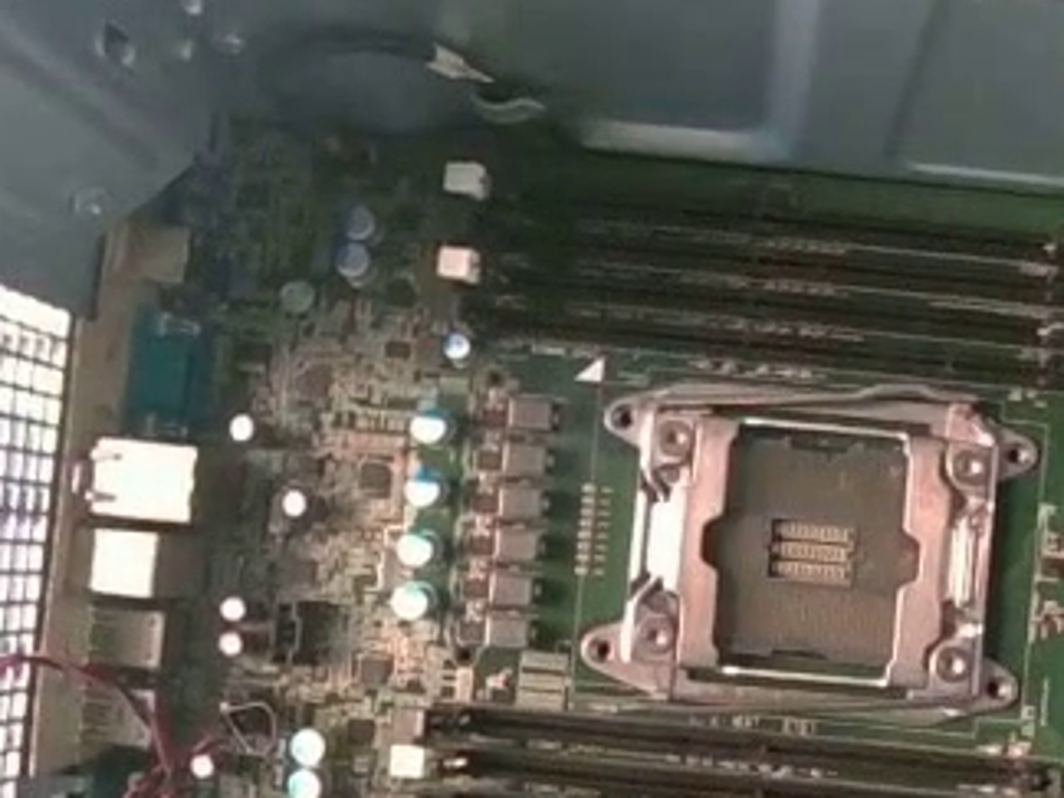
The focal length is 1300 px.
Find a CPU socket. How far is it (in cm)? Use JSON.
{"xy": [816, 527], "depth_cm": 30.7}
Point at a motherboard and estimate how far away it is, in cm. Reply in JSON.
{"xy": [743, 569], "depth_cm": 30.6}
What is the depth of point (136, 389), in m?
0.299
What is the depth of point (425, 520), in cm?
31.0
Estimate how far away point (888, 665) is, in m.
0.305
